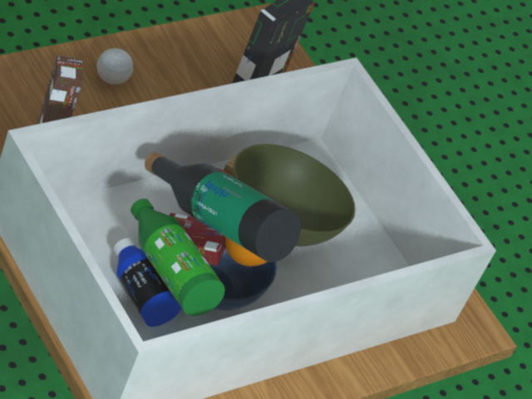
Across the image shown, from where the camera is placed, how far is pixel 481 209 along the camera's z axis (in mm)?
4544

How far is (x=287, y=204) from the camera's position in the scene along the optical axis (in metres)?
2.982

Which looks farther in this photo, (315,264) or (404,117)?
(404,117)

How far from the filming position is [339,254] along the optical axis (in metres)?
2.996

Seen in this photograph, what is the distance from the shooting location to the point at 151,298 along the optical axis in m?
2.763

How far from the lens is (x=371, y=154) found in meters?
3.046

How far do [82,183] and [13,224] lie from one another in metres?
0.159

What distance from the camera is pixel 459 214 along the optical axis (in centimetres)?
289.0

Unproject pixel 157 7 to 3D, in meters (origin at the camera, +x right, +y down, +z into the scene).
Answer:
(-0.257, -0.457, 4.683)

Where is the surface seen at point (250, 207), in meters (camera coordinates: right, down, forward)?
(-0.021, 0.011, 2.649)

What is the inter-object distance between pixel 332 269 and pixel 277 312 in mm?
327

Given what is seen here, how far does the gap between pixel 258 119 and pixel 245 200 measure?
1.228 feet

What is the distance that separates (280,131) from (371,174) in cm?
15.8

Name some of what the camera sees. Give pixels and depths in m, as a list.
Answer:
- ball (115, 66): 3.061 m

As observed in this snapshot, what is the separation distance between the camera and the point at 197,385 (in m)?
2.703

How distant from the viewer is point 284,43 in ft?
10.212

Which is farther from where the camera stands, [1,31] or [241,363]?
[1,31]

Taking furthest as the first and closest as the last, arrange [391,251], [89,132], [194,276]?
[391,251]
[89,132]
[194,276]
